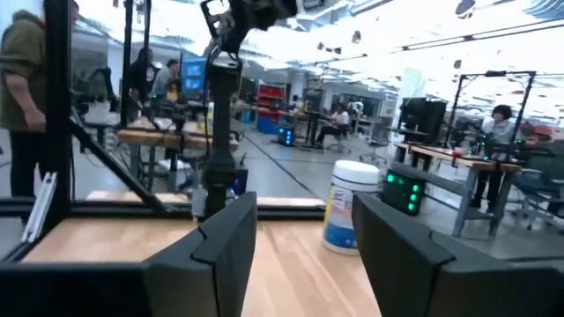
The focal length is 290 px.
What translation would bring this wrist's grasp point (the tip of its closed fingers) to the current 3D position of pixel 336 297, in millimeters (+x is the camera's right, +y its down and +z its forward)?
(92, 238, 416)

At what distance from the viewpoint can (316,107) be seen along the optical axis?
6054 mm

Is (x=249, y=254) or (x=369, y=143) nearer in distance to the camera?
(x=249, y=254)

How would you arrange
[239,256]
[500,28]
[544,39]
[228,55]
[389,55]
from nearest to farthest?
[239,256], [228,55], [544,39], [500,28], [389,55]

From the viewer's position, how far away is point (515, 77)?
3.799 meters

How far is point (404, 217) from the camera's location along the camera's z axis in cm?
8.3

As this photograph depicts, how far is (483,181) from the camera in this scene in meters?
3.399

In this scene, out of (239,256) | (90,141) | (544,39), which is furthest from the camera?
(544,39)

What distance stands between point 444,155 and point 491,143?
63.3 cm

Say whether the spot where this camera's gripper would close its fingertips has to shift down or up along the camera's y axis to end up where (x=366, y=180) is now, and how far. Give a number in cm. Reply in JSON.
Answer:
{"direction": "down", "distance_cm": 3.1}

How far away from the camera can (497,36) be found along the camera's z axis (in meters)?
4.552

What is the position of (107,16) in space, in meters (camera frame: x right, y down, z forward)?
(-2.287, -1.879, 3.742)

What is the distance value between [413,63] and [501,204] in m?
3.081

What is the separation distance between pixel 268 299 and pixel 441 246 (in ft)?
1.599

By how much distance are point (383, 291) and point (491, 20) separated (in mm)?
6086

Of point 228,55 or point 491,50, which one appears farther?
point 491,50

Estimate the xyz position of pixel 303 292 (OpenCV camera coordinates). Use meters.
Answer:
(0.042, 0.249, 0.526)

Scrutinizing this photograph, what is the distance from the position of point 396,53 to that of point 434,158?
2.778 m

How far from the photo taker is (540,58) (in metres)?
4.234

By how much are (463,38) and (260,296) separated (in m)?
5.871

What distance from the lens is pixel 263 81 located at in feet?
19.239

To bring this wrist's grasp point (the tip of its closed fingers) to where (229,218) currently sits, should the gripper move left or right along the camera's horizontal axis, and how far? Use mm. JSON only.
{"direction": "left", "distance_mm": 25}

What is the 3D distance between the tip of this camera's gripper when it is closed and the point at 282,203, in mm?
823

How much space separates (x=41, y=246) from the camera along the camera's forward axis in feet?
1.783

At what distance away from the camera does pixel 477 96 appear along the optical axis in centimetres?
418.5

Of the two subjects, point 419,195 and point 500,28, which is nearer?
point 419,195

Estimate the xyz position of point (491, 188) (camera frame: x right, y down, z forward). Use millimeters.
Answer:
(2615, 381, 3518)
